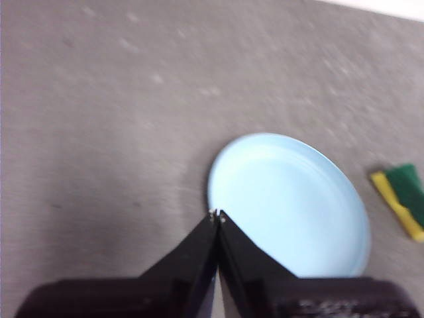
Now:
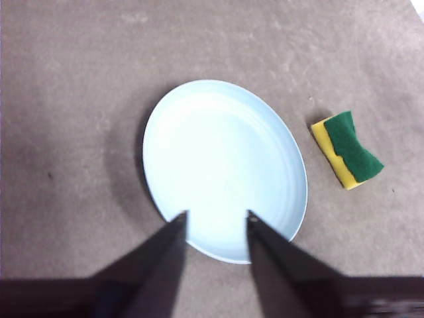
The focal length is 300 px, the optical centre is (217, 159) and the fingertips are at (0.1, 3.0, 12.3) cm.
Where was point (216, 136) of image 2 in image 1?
[274, 181]
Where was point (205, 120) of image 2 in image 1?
[264, 168]
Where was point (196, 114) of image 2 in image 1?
[256, 163]
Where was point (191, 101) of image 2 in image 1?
[252, 152]
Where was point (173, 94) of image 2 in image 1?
[236, 145]
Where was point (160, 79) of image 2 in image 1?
[228, 134]
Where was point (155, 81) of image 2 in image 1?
[223, 136]
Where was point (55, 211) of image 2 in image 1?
[138, 232]
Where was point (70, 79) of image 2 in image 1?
[158, 135]
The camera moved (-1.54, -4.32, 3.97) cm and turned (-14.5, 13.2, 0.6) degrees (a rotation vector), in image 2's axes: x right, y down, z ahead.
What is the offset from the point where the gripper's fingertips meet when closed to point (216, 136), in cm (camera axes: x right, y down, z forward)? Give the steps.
Match in image 1: (274, 181)
Lens distortion: small
Corrected for the turn = (274, 181) rotated by (14.5, -13.2, -0.6) degrees = (204, 104)
Parallax in y = 104 − 136 = -32 px
Pixels from centre = 104 − 159 = -55 px
Depth = (focal length × move down − pixels from centre × move ahead) / parallax = (300 × (-4.32) − (-55) × 3.97) / (-32) = (-1296 − (-218.35)) / (-32) = -1077.65 / (-32) = 33.7 cm
Right of the camera = (x − centre x) × depth / focal length = (216 − 217) × 33.7 / 300 = -0.1 cm
Down from the camera = (y − centre y) × depth / focal length = (136 − 159) × 33.7 / 300 = -2.6 cm
From the fingertips = (right, down, depth) − fingertips = (-0.1, -2.6, 33.7) − (0.1, 3.0, 12.3) = (-0.2, -5.6, 21.4) cm
Between the fingers? no
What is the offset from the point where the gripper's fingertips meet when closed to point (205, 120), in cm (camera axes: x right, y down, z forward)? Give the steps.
Match in image 1: (264, 168)
Lens distortion: small
Corrected for the turn = (264, 168) rotated by (14.5, -13.2, -0.6) degrees = (194, 91)
Parallax in y = 91 − 120 = -29 px
Pixels from centre = 91 − 159 = -68 px
Depth = (focal length × move down − pixels from centre × move ahead) / parallax = (300 × (-4.32) − (-68) × 3.97) / (-29) = (-1296 − (-269.96)) / (-29) = -1026.04 / (-29) = 35.4 cm
Right of the camera = (x − centre x) × depth / focal length = (205 − 217) × 35.4 / 300 = -1.4 cm
Down from the camera = (y − centre y) × depth / focal length = (120 − 159) × 35.4 / 300 = -4.6 cm
From the fingertips = (right, down, depth) − fingertips = (-1.4, -4.6, 35.4) − (0.1, 3.0, 12.3) = (-1.5, -7.6, 23.1) cm
Between the fingers? no
